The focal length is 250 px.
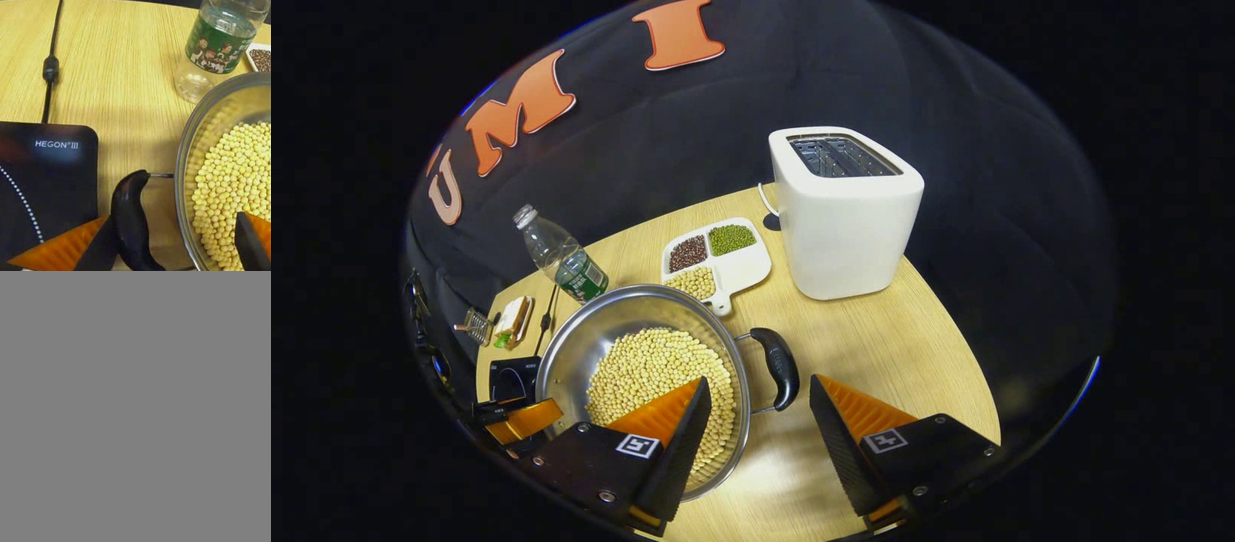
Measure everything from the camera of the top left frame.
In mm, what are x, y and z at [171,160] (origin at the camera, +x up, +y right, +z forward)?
(-28, 35, 237)

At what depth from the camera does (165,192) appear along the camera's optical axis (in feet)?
0.719

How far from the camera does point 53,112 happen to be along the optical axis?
0.824ft

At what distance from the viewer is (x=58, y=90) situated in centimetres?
26.3

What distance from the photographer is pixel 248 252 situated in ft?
0.359

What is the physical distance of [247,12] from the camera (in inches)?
6.49

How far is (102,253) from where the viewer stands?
12.1 centimetres

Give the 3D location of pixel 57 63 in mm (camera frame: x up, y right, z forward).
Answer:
(92, -94, 265)

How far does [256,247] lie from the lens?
102mm

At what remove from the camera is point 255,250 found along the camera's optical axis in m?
0.101

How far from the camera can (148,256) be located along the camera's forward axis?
133 millimetres

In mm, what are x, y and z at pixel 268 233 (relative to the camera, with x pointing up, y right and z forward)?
(-64, 71, 112)
